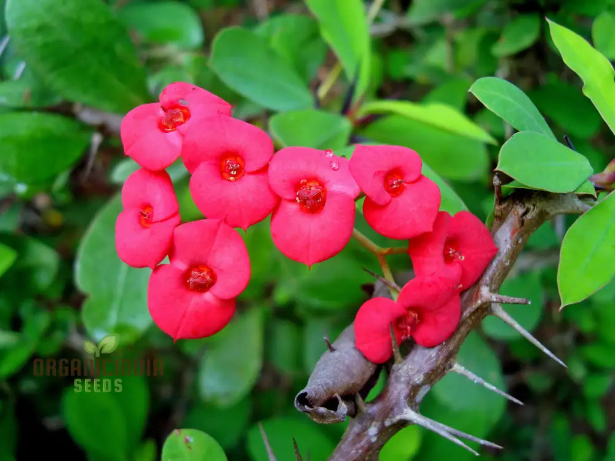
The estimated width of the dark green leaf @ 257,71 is 1 centimetre.
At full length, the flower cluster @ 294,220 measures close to 5 centimetres.
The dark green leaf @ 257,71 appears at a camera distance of 15 centimetres.
